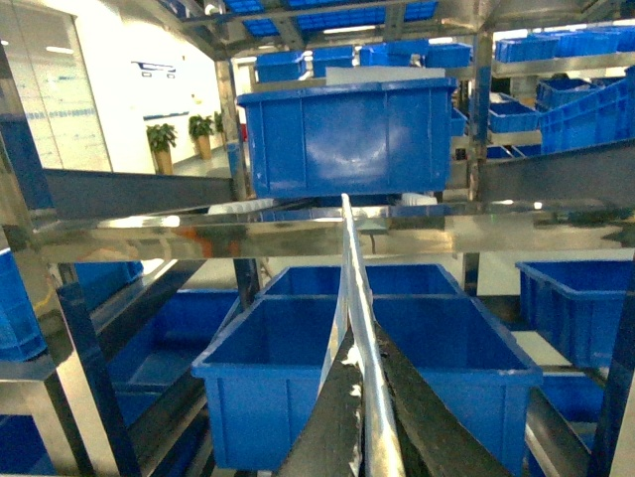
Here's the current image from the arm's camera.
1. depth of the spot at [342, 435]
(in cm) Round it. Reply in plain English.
Measured from the camera, the spot at [342, 435] is 6 centimeters away.
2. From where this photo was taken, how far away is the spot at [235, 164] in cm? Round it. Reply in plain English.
The image puts the spot at [235, 164] at a depth of 105 centimeters.
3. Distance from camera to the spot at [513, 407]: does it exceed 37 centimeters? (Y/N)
Y.
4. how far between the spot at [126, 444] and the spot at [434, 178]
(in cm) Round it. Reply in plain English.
The distance of the spot at [126, 444] from the spot at [434, 178] is about 60 centimeters.
